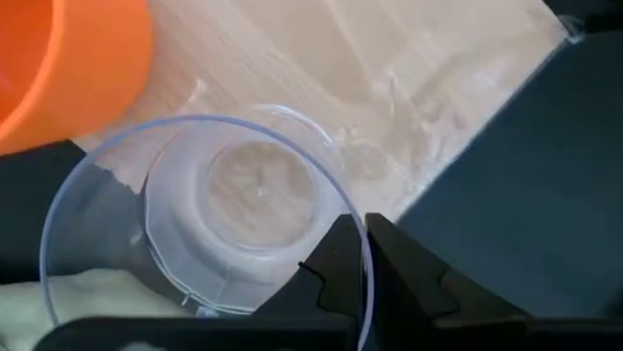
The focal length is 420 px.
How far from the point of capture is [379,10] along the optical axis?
0.618 ft

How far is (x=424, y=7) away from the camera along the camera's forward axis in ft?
0.621

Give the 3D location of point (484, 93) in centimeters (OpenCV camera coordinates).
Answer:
(8.6, -4.1, 20.2)

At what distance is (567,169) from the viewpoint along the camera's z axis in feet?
0.875

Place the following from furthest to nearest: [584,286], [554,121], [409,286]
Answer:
1. [584,286]
2. [554,121]
3. [409,286]

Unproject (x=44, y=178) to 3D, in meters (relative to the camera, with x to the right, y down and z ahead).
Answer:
(-0.151, 0.001, 0.235)

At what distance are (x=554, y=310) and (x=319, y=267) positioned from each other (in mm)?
283

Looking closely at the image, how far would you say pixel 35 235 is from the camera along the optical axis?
24.0 cm

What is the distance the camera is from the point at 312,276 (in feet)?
0.231

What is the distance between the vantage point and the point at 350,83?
7.71 inches

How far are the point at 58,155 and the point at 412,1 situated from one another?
8.17 inches

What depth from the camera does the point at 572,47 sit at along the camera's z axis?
24.4cm

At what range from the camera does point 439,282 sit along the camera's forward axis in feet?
0.222

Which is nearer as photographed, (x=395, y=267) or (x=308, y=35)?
(x=395, y=267)

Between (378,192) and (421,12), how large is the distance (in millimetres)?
89

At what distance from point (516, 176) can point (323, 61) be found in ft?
0.507

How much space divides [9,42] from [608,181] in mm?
349

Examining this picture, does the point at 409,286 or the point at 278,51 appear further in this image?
the point at 278,51

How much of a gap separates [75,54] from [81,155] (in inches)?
6.03

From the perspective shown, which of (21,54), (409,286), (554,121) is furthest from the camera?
(554,121)

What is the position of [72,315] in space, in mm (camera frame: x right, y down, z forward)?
(-126, 74, 220)

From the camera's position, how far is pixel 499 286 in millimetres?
279

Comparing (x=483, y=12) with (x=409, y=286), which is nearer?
(x=409, y=286)
